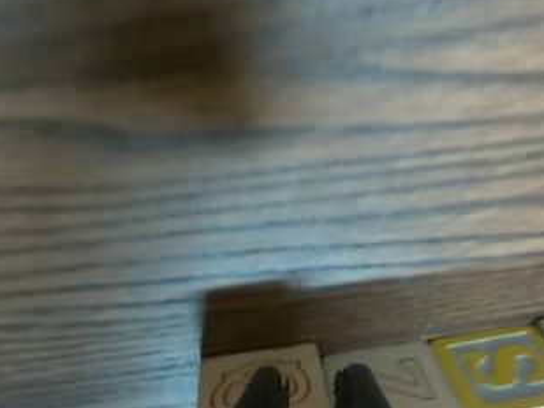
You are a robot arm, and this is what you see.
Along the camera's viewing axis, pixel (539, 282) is 0.148 meters out.
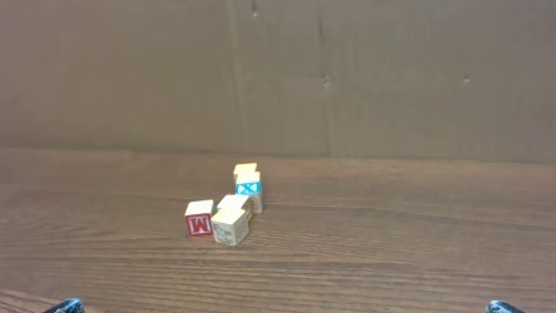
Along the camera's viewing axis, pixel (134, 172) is 0.681 meters out.
